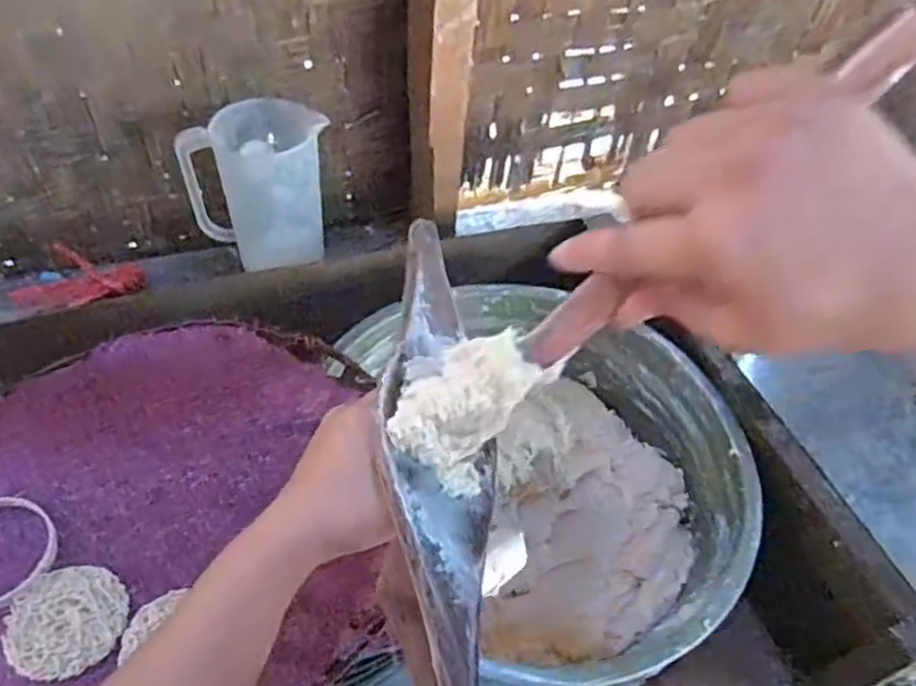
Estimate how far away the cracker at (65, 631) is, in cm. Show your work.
Endpoints: (3, 622), (128, 622)
Real span ≈ 8.6 cm
Span in pixels = 128 − 3 = 125 px
Focal length ≈ 700 px
Distance = focal length × real span / span in pixels = 700 × 8.6 / 125 = 48.2 cm
